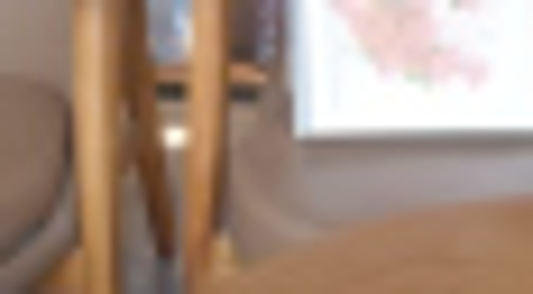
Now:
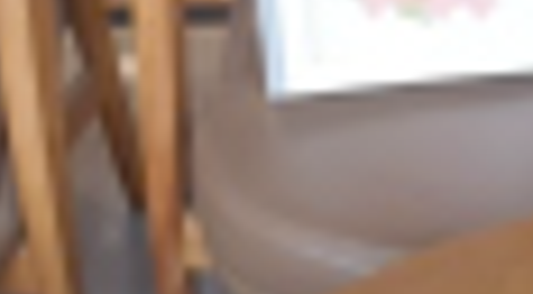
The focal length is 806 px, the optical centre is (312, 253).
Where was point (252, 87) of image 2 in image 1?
[282, 129]
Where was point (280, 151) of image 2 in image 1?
[302, 176]
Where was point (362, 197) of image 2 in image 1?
[366, 212]
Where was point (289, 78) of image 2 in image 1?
[313, 121]
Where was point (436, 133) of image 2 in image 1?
[429, 171]
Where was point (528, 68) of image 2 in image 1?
[512, 130]
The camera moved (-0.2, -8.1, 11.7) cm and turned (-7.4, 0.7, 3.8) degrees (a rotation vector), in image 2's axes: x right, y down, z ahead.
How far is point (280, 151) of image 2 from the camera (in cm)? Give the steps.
Same point in image 1: (302, 176)
Lens distortion: small
With the camera's turn undone = (302, 176) rotated by (7.4, -0.7, -3.8) degrees = (283, 70)
Disparity in y = 70 - 151 = -81 px
Pixels from centre = 70 - 253 = -183 px
Depth = (focal length * move down - pixels from centre * move ahead) / disparity = (806 * (-8.1) - (-183) * 11.7) / (-81) = (-6528.6 - (-2141.1)) / (-81) = -4387.5 / (-81) = 54.2 cm
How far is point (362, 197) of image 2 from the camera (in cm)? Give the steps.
Same point in image 1: (366, 212)
Lens distortion: small
With the camera's turn undone = (366, 212) rotated by (7.4, -0.7, -3.8) degrees = (350, 103)
Disparity in y = 103 - 197 = -94 px
Pixels from centre = 103 - 253 = -150 px
Depth = (focal length * move down - pixels from centre * move ahead) / disparity = (806 * (-8.1) - (-150) * 11.7) / (-94) = (-6528.6 - (-1755)) / (-94) = -4773.6 / (-94) = 50.8 cm
